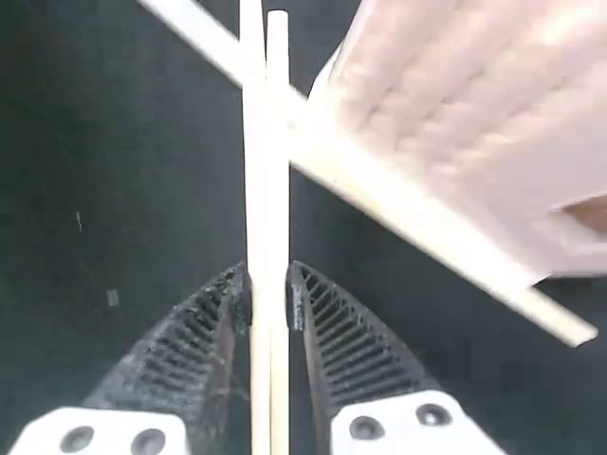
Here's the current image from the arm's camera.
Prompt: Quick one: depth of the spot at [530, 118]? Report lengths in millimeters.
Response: approx. 123 millimeters

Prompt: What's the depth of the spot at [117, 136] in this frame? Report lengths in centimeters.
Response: approx. 19.5 centimeters

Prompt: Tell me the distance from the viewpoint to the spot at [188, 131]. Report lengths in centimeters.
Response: approx. 20.2 centimeters

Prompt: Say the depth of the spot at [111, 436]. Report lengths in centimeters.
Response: approx. 7.2 centimeters

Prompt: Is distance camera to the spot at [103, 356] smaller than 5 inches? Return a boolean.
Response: false

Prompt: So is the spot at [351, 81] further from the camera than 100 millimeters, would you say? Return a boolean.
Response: true

